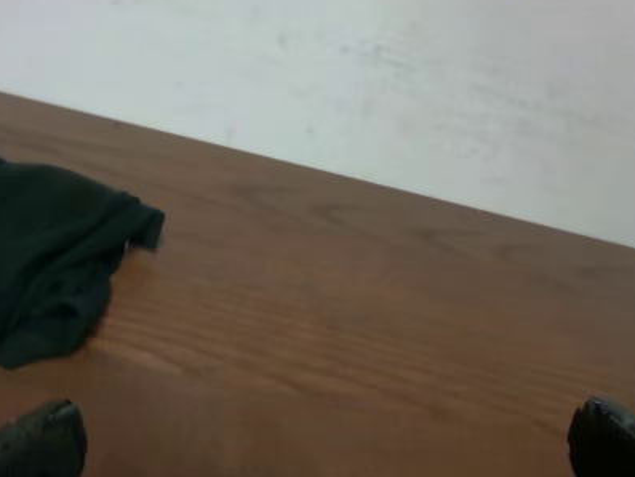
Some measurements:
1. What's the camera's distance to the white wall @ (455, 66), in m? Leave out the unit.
0.564
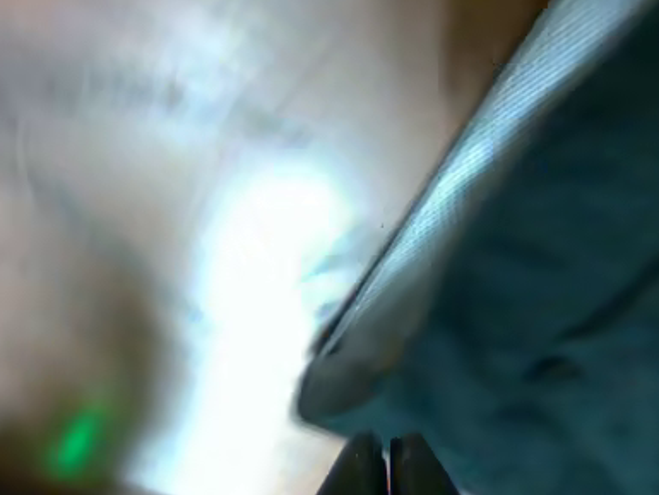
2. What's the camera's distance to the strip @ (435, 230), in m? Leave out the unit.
0.145
